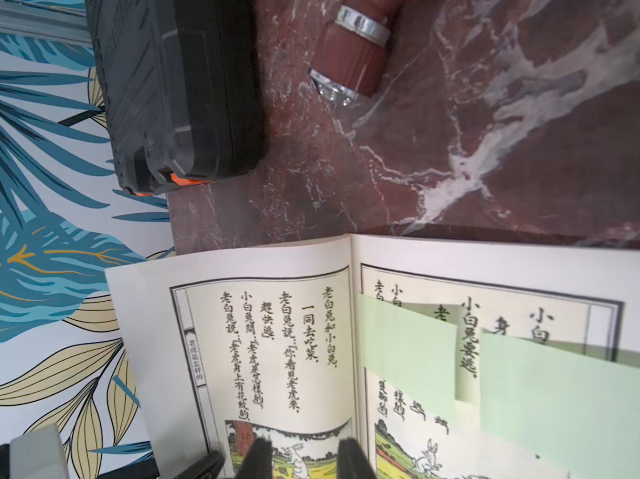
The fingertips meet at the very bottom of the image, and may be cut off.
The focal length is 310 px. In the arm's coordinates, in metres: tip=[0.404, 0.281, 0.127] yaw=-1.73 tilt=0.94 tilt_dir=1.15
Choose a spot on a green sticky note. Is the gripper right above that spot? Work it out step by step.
Green sticky note: pixel (637, 429)
Spot straight below the gripper: (479, 347)
Error right in the picture ≈ 0.057 m
Error up in the picture ≈ -0.009 m
Picture right, in the arm's axes = (cos(yaw), sin(yaw)) = (cos(-1.73), sin(-1.73)) = (-0.159, -0.987)
Picture up, in the arm's axes = (-sin(yaw), cos(yaw)) = (0.987, -0.159)
Move = error right * picture right + error up * picture up = 0.057 * (-0.159, -0.987) + (-0.009) * (0.987, -0.159) = (-0.018, -0.055) m
Target = tip + move = (0.404, 0.281) + (-0.018, -0.055) = (0.386, 0.226) m
Distance to move = sqrt((-0.018)^2 + (-0.055)^2) = 0.058 m
Lined up (within 0.02 m)? 0.058 >= 0.02, so no
